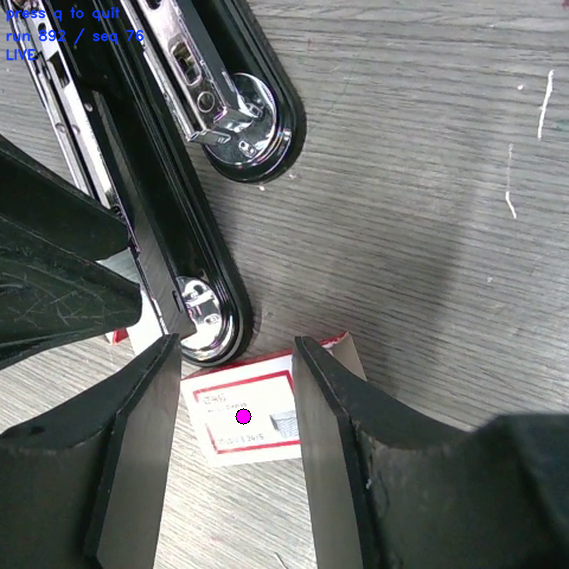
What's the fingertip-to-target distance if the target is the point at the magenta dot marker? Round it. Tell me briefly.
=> Looks like 4 centimetres.
